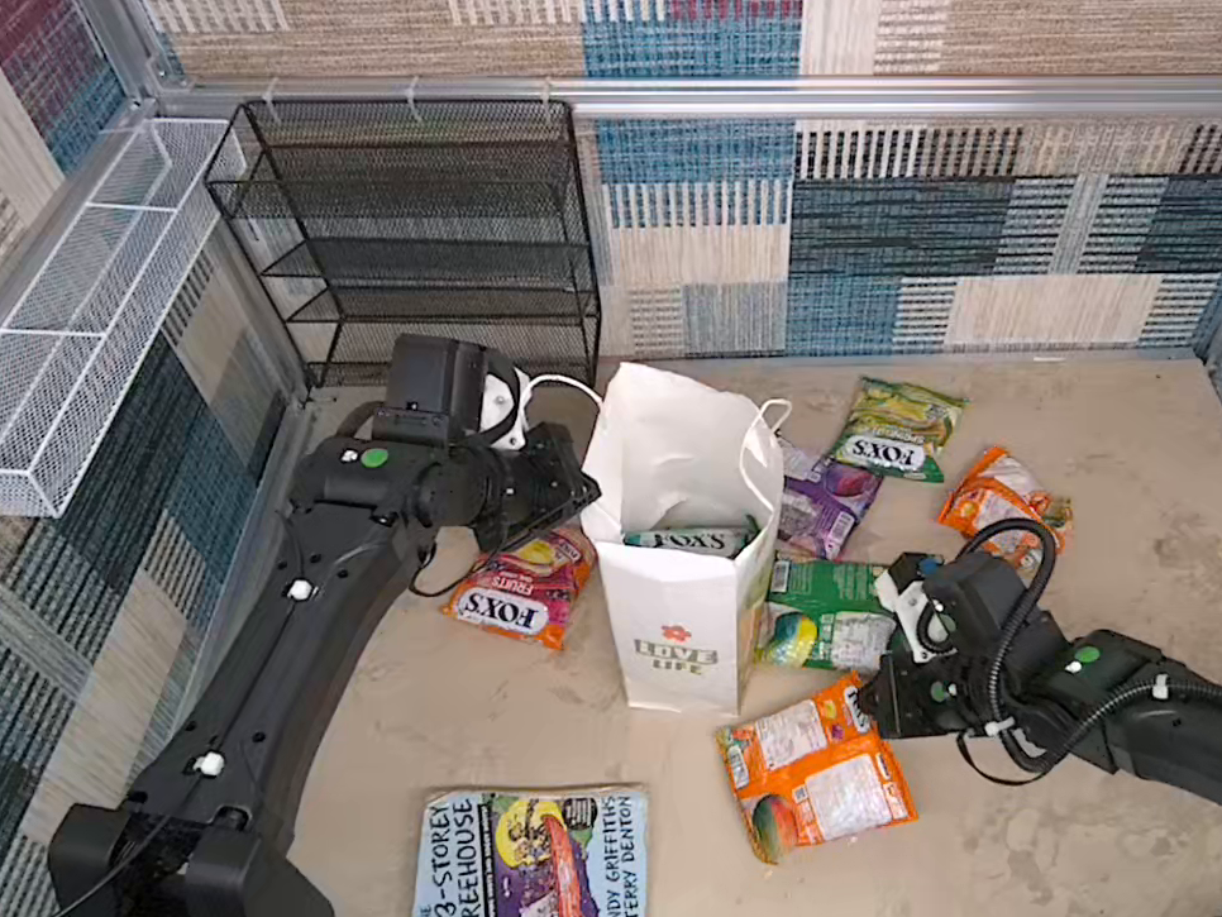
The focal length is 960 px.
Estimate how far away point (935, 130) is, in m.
1.047
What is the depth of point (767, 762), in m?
0.859
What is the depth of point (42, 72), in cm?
81.5
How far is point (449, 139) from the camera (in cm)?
102.1
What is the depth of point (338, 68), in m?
0.955
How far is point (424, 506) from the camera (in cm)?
56.3
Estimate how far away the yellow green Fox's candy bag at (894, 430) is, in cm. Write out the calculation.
Edge pixels: (844, 417), (945, 442)
Physical span: about 12.1 cm
Span in the image = sqrt((945 - 844)^2 + (442 - 417)^2) = 104 px
Distance = focal length * physical span / span in the image = 960 * 12.1 / 104 = 111.7 cm
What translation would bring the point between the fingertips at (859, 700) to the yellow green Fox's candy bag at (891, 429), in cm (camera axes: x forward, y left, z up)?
26.9, -7.5, 24.9
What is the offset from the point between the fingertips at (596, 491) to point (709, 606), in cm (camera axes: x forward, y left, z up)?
-2.8, -9.5, -9.2
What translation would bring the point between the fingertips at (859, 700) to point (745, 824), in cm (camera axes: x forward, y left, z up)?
-0.3, 10.2, -10.9
